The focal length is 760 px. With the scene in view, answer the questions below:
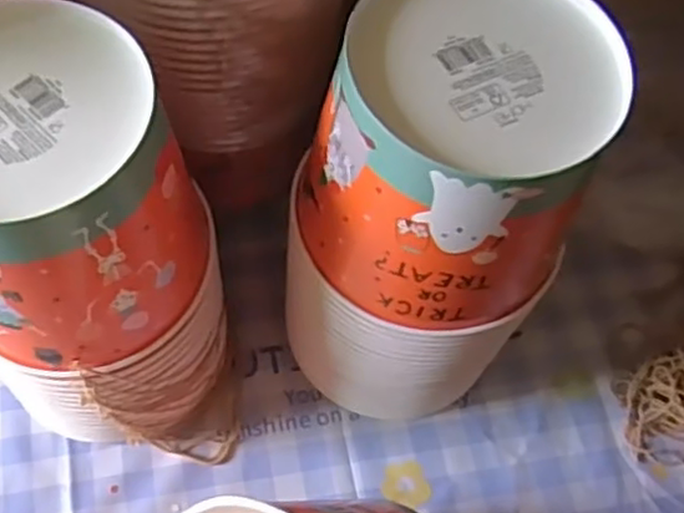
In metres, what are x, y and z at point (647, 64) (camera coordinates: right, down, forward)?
(0.273, -0.172, 0.709)

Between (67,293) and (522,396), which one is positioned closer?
(67,293)

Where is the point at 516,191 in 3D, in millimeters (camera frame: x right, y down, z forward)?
(74, -28, 331)

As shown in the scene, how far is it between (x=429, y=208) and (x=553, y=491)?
1.040 feet

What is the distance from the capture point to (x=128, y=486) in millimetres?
539

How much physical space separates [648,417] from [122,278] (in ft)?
1.379

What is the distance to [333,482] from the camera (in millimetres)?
555

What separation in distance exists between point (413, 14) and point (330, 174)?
0.085 metres

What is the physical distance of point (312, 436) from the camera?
0.570 meters

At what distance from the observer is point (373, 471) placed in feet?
1.839

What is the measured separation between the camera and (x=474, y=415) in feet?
1.937

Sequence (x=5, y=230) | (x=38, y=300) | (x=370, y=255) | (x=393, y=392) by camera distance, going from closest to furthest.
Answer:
(x=5, y=230) → (x=38, y=300) → (x=370, y=255) → (x=393, y=392)

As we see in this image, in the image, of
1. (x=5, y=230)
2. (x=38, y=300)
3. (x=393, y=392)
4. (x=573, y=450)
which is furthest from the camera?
(x=573, y=450)

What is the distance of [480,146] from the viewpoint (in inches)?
13.24

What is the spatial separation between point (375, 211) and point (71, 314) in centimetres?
16.1

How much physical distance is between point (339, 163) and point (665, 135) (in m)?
0.429

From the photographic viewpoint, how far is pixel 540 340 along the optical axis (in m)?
0.623

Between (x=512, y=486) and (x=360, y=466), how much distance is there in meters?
0.114

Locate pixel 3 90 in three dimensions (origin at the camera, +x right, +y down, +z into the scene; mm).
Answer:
(-163, -80, 361)

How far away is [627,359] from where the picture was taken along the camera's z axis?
0.620 metres

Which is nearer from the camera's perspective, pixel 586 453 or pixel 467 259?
pixel 467 259

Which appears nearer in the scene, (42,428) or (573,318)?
(42,428)

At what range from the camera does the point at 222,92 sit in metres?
0.465
